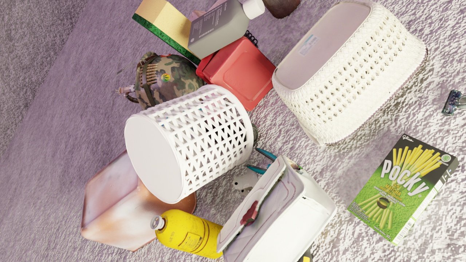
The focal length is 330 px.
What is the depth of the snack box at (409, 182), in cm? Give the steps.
Edge pixels: (434, 147), (372, 229)
Actual span ≈ 15.3 cm
Apparent span = √((434 - 372)² + (229 - 147)²) = 103 px
Depth = focal length × actual span / apparent span = 330 × 15.3 / 103 = 49.0 cm
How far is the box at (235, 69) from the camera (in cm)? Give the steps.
Edge pixels: (201, 59), (255, 106)
Actual span ≈ 16.6 cm
Apparent span = √((255 - 201)² + (106 - 59)²) = 72 px
Depth = focal length × actual span / apparent span = 330 × 16.6 / 72 = 76.1 cm
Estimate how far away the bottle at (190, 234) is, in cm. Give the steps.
Edge pixels: (150, 222), (217, 240)
Actual span ≈ 13.3 cm
Apparent span = √((217 - 150)² + (240 - 222)²) = 69 px
Depth = focal length × actual span / apparent span = 330 × 13.3 / 69 = 63.6 cm
